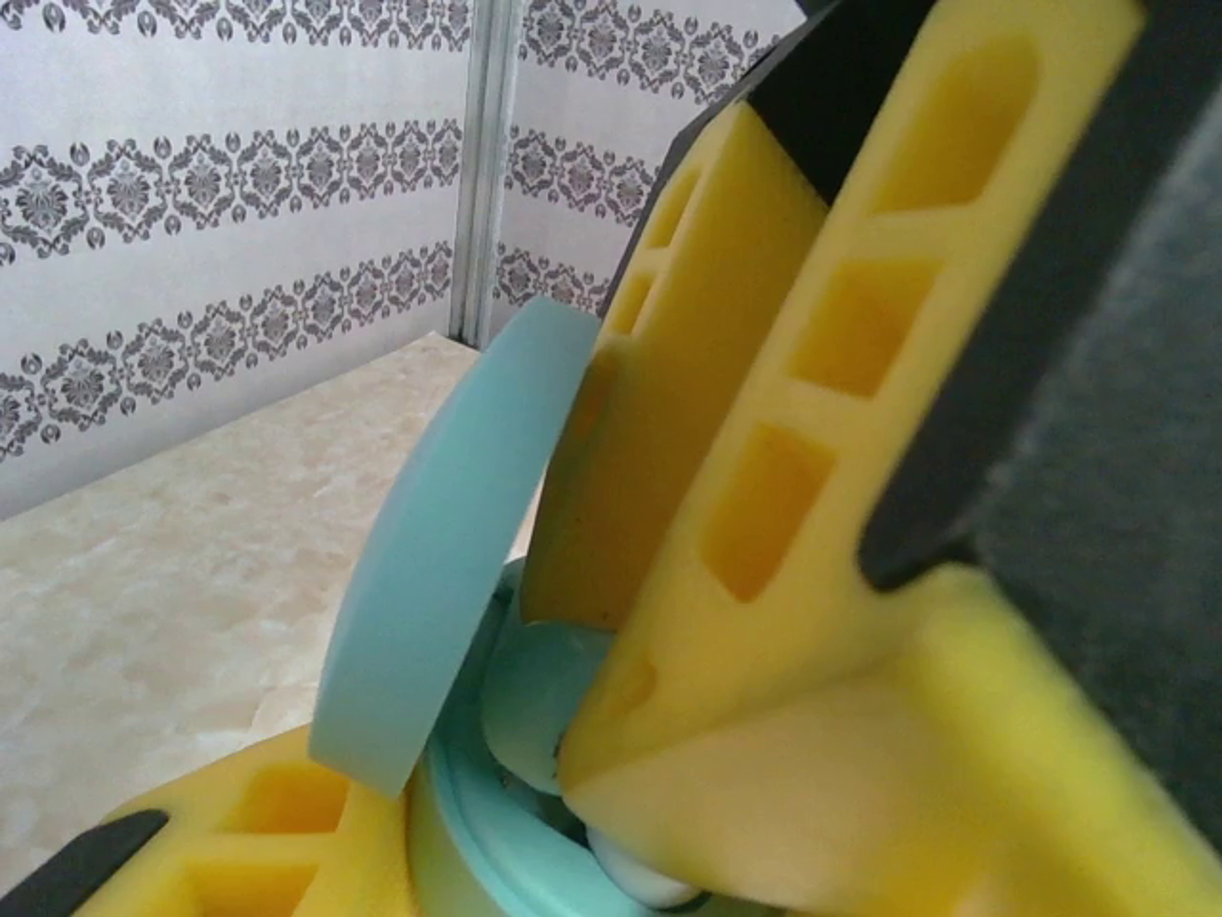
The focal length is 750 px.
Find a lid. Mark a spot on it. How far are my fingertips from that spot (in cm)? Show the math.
Where the fingertips would meet: pixel (604, 738), depth ≈ 9.4 cm
Lid: pixel (461, 497), depth ≈ 6.1 cm
Ahead = object depth - fingertip depth = 6.1 - 9.4 = -3.3 cm
Right of the fingertips ≈ -1.2 cm
Down from the fingertips ≈ -3.2 cm
Total distance = sqrt(ahead^2 + right^2 + down^2) = sqrt((-3.3)^2 + (-1.2)^2 + (-3.2)^2) = 4.8 cm
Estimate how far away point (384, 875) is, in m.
0.074
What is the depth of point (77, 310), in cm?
52.7
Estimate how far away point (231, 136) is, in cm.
58.4
